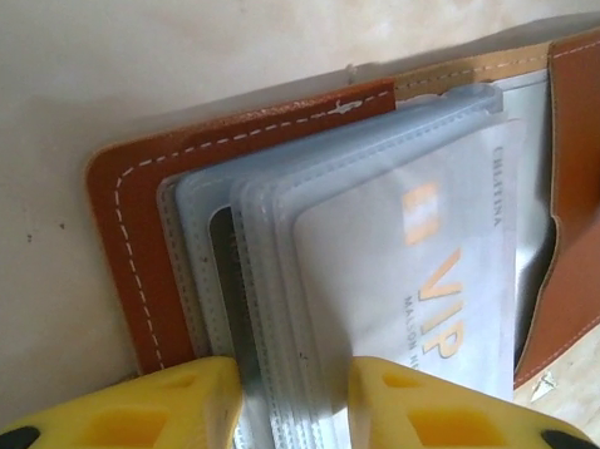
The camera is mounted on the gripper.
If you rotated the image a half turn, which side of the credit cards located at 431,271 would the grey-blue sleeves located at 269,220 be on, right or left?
right
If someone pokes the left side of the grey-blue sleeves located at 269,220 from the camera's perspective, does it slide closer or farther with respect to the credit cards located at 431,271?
closer
